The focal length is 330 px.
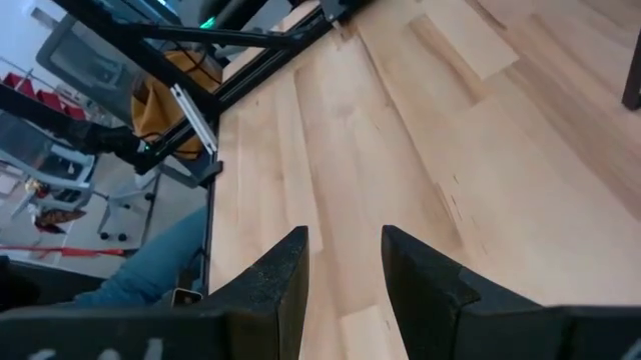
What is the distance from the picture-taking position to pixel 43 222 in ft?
8.170

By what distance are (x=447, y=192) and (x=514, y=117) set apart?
0.097 metres

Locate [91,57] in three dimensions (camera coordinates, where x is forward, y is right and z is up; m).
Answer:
(1.202, -0.848, 0.470)

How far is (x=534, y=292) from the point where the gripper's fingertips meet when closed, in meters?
0.210

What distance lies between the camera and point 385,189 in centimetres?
36.1

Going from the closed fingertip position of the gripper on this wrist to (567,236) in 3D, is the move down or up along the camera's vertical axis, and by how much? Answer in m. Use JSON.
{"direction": "down", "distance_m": 0.023}

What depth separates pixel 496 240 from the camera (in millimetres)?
271

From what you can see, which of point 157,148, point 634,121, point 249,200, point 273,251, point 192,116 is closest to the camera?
point 273,251

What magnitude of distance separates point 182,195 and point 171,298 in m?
2.198

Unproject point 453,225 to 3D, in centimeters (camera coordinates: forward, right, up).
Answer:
(29.8, 12.5, -4.0)

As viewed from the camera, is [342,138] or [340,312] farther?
[342,138]

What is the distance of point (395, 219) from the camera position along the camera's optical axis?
1.102 feet

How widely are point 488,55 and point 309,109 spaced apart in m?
0.258

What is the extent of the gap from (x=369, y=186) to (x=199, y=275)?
285mm

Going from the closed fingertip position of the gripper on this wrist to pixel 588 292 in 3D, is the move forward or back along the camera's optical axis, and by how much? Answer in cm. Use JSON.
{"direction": "forward", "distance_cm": 11.2}

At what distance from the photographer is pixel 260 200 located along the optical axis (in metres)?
0.482

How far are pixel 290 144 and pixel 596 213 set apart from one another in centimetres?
37.3

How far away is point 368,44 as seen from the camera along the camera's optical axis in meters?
0.507

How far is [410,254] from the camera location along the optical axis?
82 millimetres

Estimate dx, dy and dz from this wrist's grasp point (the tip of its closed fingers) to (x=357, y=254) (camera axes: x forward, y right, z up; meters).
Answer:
(0.234, 0.031, -0.058)

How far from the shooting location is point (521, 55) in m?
0.339

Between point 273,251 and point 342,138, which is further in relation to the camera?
point 342,138

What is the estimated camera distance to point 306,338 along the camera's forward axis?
331 mm

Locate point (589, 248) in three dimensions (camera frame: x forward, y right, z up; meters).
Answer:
(0.232, 0.197, -0.048)

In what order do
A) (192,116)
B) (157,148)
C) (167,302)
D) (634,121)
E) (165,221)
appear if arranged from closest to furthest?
(634,121)
(167,302)
(192,116)
(157,148)
(165,221)

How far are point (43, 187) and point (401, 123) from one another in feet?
9.241
